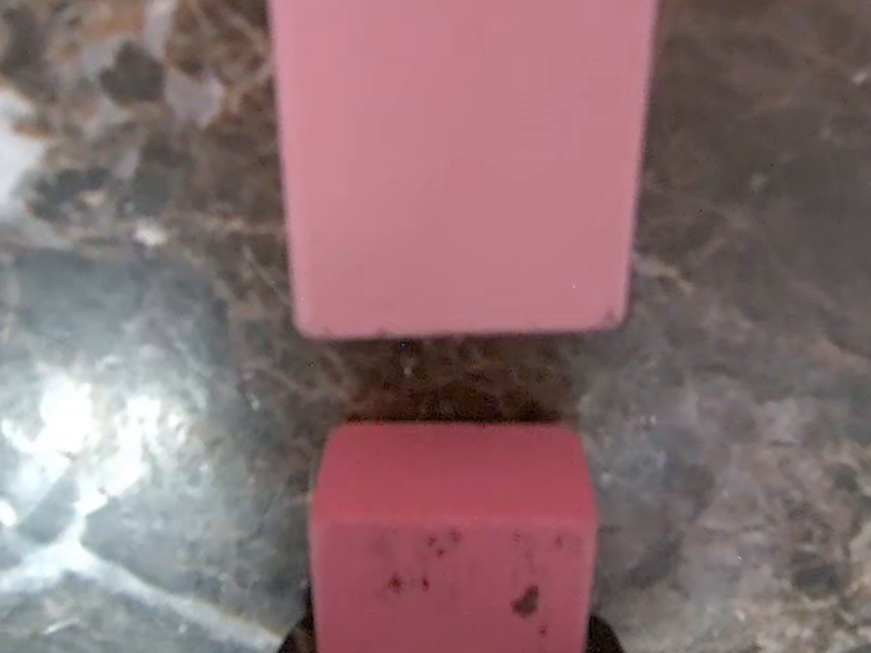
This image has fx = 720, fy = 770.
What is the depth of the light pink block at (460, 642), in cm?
7.8
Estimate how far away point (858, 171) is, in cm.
7.7
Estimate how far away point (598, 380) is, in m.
0.085
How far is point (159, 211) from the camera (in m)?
0.074
